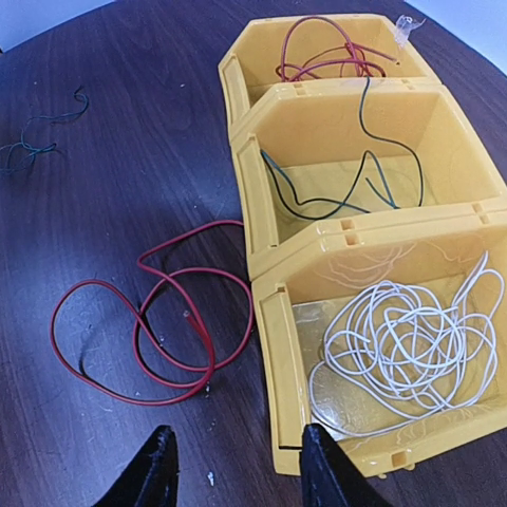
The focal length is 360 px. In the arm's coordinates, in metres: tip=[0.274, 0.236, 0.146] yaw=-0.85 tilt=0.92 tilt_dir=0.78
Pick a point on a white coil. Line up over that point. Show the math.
White coil: pixel (408, 343)
Going straight down, the gripper lands at: (256, 437)
Error right in the image ≈ 0.106 m
Error up in the image ≈ 0.053 m
Image right, in the arm's axes = (cos(yaw), sin(yaw)) = (cos(-0.85), sin(-0.85)) = (0.660, -0.751)
Image up, in the arm's axes = (-sin(yaw), cos(yaw)) = (0.751, 0.660)
Move = error right × image right + error up × image up = 0.106 × (0.660, -0.751) + 0.053 × (0.751, 0.660) = (0.110, -0.045) m
Target = tip + move = (0.274, 0.236) + (0.110, -0.045) = (0.384, 0.191) m
Length of the move = √(0.110² + (-0.045)²) = 0.119 m
Lined up to begin with (within 0.02 m)? 0.119 ≥ 0.02, so no
